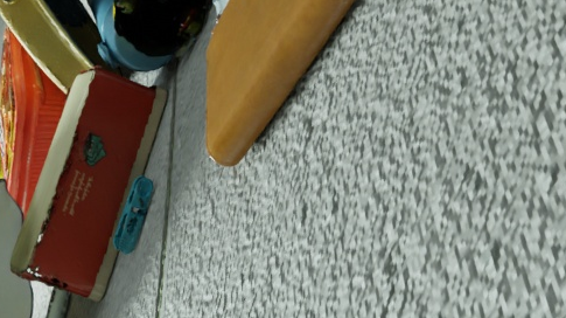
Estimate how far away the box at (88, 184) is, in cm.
82.6
